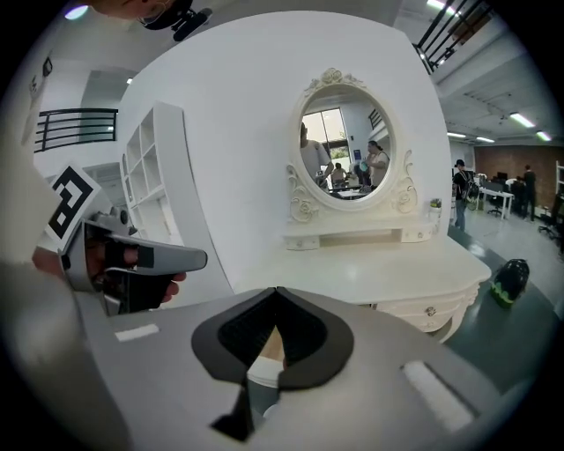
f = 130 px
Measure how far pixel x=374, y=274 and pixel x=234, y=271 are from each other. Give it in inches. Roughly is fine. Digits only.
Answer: 39
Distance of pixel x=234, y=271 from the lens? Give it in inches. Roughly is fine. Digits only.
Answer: 41
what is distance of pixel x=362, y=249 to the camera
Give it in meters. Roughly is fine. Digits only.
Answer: 0.51
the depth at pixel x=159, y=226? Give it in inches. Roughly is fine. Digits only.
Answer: 44
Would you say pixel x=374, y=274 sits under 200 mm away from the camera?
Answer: no
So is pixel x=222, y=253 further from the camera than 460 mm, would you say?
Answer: yes
